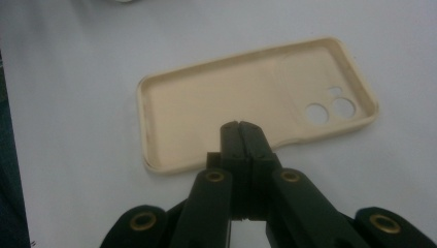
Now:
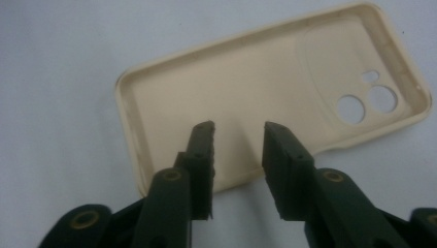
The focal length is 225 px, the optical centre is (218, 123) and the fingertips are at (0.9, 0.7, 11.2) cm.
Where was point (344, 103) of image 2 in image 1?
[312, 110]
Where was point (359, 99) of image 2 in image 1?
[324, 107]
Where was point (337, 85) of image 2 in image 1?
[306, 98]
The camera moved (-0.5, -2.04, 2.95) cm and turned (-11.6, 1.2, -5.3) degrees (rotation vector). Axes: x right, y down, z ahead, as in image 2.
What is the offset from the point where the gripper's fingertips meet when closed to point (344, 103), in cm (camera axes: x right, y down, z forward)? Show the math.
Same point in image 1: (312, 110)
Lens distortion: small
Corrected for the turn = (312, 110) rotated by (11.6, -1.2, 5.3) degrees = (312, 72)
Disparity in x = 312 − 344 = -32 px
Pixels from centre = 312 − 218 = 94 px
Depth = (focal length × move right − pixels from centre × move ahead) / disparity = (225 × (-0.5) − 94 × 2.95) / (-32) = (-112.5 − 277.3) / (-32) = -389.8 / (-32) = 12.2 cm
Right of the camera = (x − centre x) × depth / focal length = (344 − 218) × 12.2 / 225 = 6.8 cm
Down from the camera = (y − centre y) × depth / focal length = (103 − 123) × 12.2 / 225 = -1.1 cm
From the fingertips = (right, down, depth) − fingertips = (6.8, -1.1, 12.2) − (0.9, 0.7, 11.2) = (5.9, -1.8, 1.0) cm
Between the fingers? no
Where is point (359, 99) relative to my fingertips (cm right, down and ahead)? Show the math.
Same point in image 1: (324, 107)
Lens distortion: small
Corrected for the turn = (324, 107) rotated by (11.6, -1.2, 5.3) degrees = (325, 70)
Disparity in x = 325 − 359 = -34 px
Pixels from centre = 325 − 218 = 107 px
Depth = (focal length × move right − pixels from centre × move ahead) / disparity = (225 × (-0.5) − 107 × 2.95) / (-34) = (-112.5 − 315.65) / (-34) = -428.15 / (-34) = 12.6 cm
Right of the camera = (x − centre x) × depth / focal length = (359 − 218) × 12.6 / 225 = 7.9 cm
Down from the camera = (y − centre y) × depth / focal length = (99 − 123) × 12.6 / 225 = -1.3 cm
From the fingertips = (right, down, depth) − fingertips = (7.9, -1.3, 12.6) − (0.9, 0.7, 11.2) = (7.0, -2.0, 1.4) cm
Between the fingers? no
